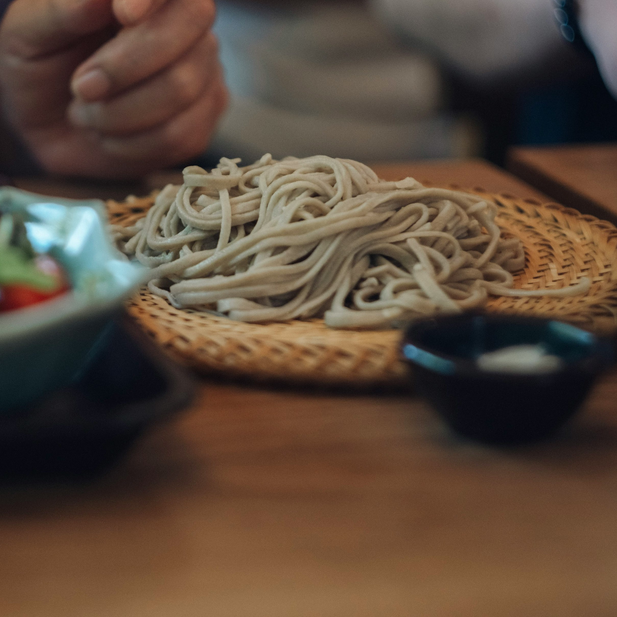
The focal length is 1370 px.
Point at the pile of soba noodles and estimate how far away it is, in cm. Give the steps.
Location: (323, 244)
Endpoints: (115, 233), (586, 280)
Size in pixels = √((586 - 115)² + (280 - 233)²) = 473 px
Physical size ≈ 23.0 cm
Depth = focal length · physical size / size in pixels = 1370 · 23.0 / 473 = 66.6 cm
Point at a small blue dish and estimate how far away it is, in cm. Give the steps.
Location: (503, 388)
Endpoints: (409, 367), (592, 381)
Size in pixels = √((592 - 409)² + (381 - 367)²) = 184 px
Physical size ≈ 7.1 cm
Depth = focal length · physical size / size in pixels = 1370 · 7.1 / 184 = 52.9 cm
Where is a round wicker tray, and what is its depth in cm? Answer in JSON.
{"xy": [378, 349], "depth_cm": 57.4}
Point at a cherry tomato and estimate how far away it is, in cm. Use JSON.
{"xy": [23, 296], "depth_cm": 49.4}
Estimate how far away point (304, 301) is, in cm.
64.8
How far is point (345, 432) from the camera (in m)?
0.56
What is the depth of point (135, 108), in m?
0.88
